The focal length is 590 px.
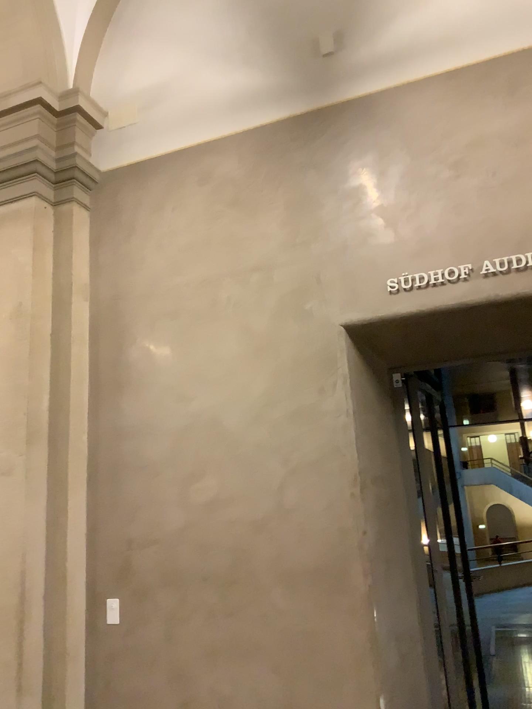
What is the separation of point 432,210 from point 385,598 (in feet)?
7.34

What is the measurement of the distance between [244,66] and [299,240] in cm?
144

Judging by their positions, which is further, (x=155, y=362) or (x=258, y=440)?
(x=155, y=362)

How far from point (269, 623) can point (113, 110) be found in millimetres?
3773

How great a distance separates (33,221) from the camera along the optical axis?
4168 mm

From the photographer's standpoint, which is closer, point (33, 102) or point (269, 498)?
point (269, 498)

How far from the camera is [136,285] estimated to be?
4.11 m

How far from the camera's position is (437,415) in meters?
4.61

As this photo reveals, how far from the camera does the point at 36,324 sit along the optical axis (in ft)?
12.9

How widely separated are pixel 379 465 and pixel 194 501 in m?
1.15

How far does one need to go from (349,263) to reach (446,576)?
2.47m

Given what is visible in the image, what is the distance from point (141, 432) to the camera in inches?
151

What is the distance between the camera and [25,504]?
3676mm

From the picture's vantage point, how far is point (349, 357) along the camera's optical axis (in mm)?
3473

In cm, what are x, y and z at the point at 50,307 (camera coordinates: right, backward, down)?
(-146, -400, -27)

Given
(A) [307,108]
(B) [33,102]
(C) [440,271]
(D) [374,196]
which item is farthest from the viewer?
(B) [33,102]

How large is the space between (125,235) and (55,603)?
2474 millimetres

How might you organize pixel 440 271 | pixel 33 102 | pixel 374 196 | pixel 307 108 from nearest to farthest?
pixel 440 271
pixel 374 196
pixel 307 108
pixel 33 102

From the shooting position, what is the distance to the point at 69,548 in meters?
3.70

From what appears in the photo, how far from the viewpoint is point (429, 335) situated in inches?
139

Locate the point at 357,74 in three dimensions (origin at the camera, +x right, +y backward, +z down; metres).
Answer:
(0.60, -3.84, -1.77)

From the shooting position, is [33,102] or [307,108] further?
[33,102]

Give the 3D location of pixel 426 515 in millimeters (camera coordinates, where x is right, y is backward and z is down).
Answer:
(1182, -4305, 1229)
